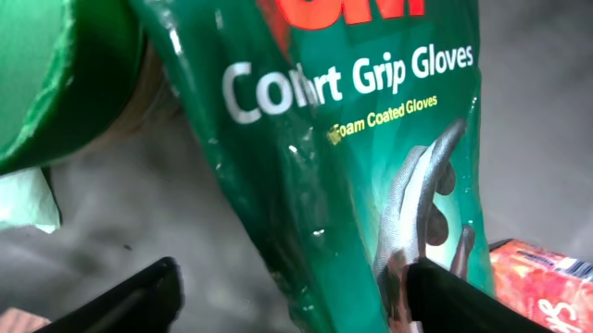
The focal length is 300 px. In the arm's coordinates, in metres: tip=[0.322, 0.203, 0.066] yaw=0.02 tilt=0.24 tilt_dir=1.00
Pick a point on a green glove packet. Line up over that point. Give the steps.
Green glove packet: at (371, 186)
Where the gripper would land: (294, 273)
Offset right in the image ≈ 0.024 m
Offset up in the image ≈ 0.029 m
Image right, in the arm's axes = (cos(yaw), sin(yaw)) = (cos(0.02), sin(0.02)) = (1.000, 0.020)
Image up, in the arm's axes = (-sin(yaw), cos(yaw)) = (-0.020, 1.000)
Move = offset right * image right + offset up * image up = 0.024 * (1.000, 0.020) + 0.029 * (-0.020, 1.000) = (0.023, 0.029) m
Goal = tip + move = (0.322, 0.203) + (0.023, 0.029) = (0.345, 0.232) m
Distance to move = sqrt(0.023^2 + 0.029^2) = 0.037 m
Lined up before moving (within 0.02 m)? 0.037 >= 0.02, so no
